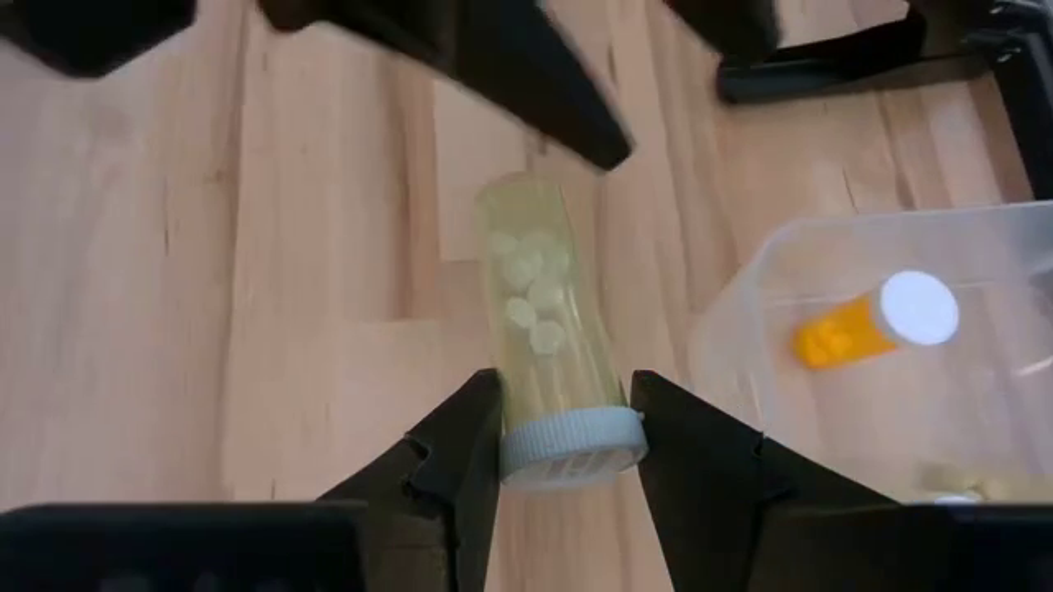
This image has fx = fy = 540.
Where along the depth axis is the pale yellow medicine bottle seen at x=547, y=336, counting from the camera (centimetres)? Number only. 10.1
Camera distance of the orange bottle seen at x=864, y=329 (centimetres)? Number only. 18.8
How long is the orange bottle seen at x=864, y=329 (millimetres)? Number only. 63
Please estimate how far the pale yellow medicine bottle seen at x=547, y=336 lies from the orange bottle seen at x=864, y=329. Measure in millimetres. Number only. 145
